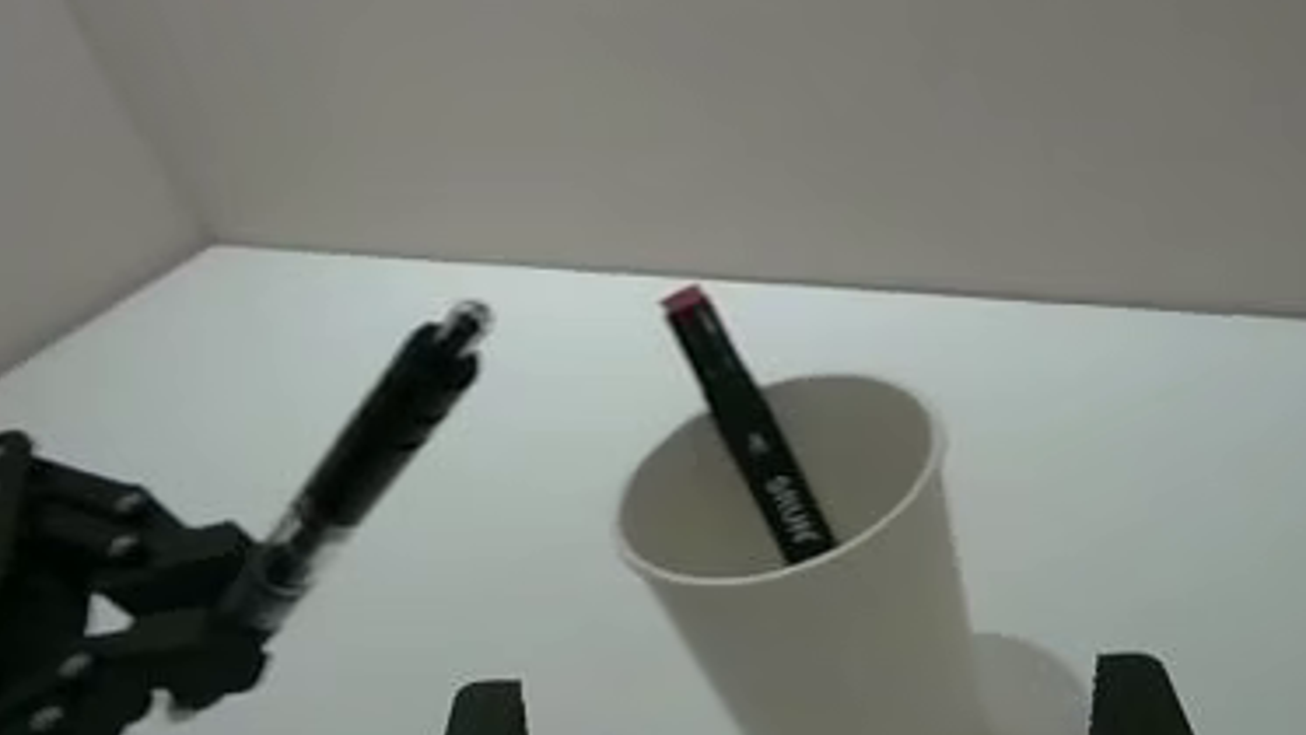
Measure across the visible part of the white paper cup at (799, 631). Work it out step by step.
Actual span ~ 7.3 cm
Edge pixels: (714, 687), (951, 532)
Span in pixels = sqrt((951 - 714)**2 + (687 - 532)**2) = 283 px
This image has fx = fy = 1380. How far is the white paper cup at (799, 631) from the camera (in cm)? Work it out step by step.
Depth = focal length * actual span / span in pixels = 1380 * 7.3 / 283 = 35.6 cm
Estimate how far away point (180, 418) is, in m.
0.786
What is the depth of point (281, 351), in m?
0.817
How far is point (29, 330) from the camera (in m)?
0.935
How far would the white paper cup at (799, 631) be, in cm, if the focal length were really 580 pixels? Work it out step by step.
Depth = focal length * actual span / span in pixels = 580 * 7.3 / 283 = 15.0 cm
